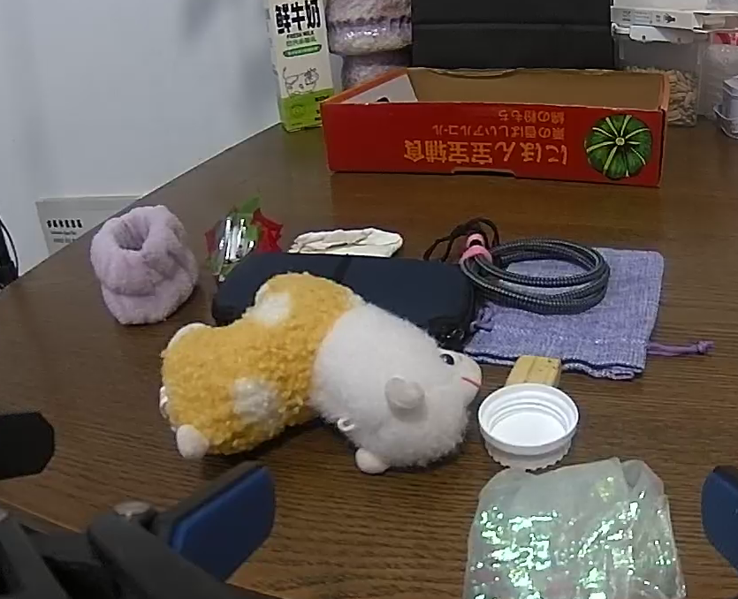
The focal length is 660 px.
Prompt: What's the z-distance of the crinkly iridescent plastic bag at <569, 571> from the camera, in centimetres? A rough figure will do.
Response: 15

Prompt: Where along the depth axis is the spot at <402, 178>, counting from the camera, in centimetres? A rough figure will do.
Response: 63

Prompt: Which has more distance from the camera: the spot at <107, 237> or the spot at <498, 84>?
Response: spot at <498, 84>

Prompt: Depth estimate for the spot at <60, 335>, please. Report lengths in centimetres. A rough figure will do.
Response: 43

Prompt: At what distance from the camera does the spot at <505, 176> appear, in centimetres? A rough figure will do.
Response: 59

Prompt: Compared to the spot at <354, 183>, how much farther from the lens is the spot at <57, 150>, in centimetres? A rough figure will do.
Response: 68

